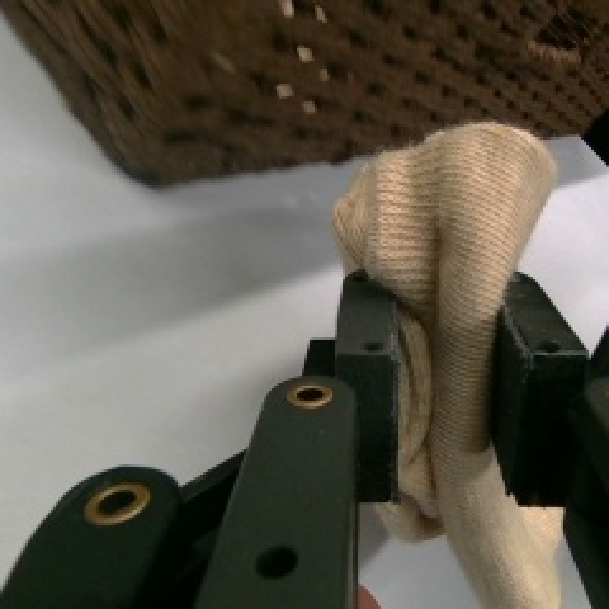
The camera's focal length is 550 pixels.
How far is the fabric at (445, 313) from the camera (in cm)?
9.7
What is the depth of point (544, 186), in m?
0.094
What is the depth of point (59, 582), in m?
0.048
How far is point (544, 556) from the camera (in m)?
0.100
